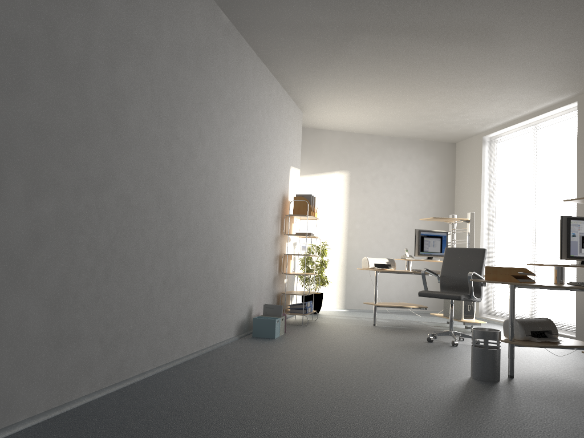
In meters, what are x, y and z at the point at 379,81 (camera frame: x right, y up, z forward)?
(1.05, 1.65, 6.08)

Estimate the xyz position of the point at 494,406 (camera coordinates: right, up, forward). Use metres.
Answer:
(1.24, -1.14, 3.08)

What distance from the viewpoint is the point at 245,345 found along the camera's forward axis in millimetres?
4702

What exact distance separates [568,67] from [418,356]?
345cm

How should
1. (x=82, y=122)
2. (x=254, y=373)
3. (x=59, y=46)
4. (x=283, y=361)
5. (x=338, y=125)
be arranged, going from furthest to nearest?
(x=338, y=125) > (x=283, y=361) > (x=254, y=373) > (x=82, y=122) > (x=59, y=46)

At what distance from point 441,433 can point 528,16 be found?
3558 mm

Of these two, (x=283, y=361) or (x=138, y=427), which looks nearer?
(x=138, y=427)

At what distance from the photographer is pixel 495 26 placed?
4.53 meters

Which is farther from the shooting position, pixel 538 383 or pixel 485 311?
pixel 485 311

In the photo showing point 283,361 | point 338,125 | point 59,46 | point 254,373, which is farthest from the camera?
point 338,125

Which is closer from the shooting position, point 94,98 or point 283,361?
point 94,98

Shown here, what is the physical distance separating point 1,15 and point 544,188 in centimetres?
657

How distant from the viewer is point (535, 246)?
689cm

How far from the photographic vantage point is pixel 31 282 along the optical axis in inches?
93.7

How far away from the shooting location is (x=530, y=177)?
7274 mm

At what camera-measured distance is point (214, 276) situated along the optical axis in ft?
14.8

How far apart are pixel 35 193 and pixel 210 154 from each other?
80.7 inches

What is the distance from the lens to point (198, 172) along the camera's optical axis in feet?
13.5

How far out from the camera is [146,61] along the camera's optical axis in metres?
3.30

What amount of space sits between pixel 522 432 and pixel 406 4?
131 inches

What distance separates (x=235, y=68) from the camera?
485cm

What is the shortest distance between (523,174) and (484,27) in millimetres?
3285

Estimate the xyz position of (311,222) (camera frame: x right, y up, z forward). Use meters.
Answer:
(0.31, -0.06, 8.30)
